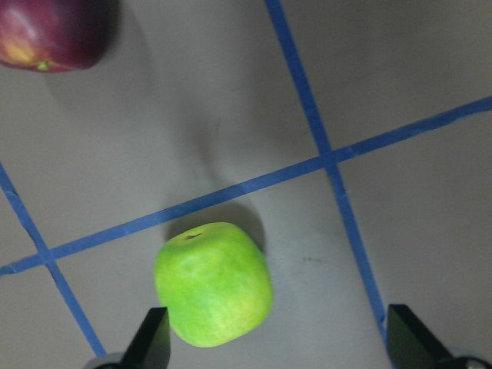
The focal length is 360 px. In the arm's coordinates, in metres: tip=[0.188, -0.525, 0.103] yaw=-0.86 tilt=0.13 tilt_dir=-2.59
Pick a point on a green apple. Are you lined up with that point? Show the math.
Green apple: pixel (214, 288)
Where the gripper would land: (267, 228)
Error right in the picture ~ -0.034 m
Error up in the picture ~ -0.016 m
Picture right, in the arm's axes = (cos(yaw), sin(yaw)) = (cos(-0.86), sin(-0.86)) = (0.652, -0.758)
Picture up, in the arm's axes = (-sin(yaw), cos(yaw)) = (0.758, 0.652)
Move = error right * picture right + error up * picture up = -0.034 * (0.652, -0.758) + (-0.016) * (0.758, 0.652) = (-0.034, 0.015) m
Goal = tip + move = (0.188, -0.525) + (-0.034, 0.015) = (0.154, -0.510) m
Distance to move = sqrt((-0.034)**2 + 0.015**2) = 0.037 m
Lined up (within 0.02 m)? 0.037 >= 0.02, so no
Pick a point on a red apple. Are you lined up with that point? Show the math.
Red apple: pixel (47, 34)
Where the gripper would land: (267, 228)
Error right in the picture ~ -0.120 m
Error up in the picture ~ 0.129 m
Picture right, in the arm's axes = (cos(yaw), sin(yaw)) = (cos(-0.86), sin(-0.86)) = (0.652, -0.758)
Picture up, in the arm's axes = (-sin(yaw), cos(yaw)) = (0.758, 0.652)
Move = error right * picture right + error up * picture up = -0.120 * (0.652, -0.758) + 0.129 * (0.758, 0.652) = (0.020, 0.175) m
Goal = tip + move = (0.188, -0.525) + (0.020, 0.175) = (0.208, -0.350) m
Distance to move = sqrt(0.020**2 + 0.175**2) = 0.176 m
Lined up (within 0.02 m)? 0.176 >= 0.02, so no
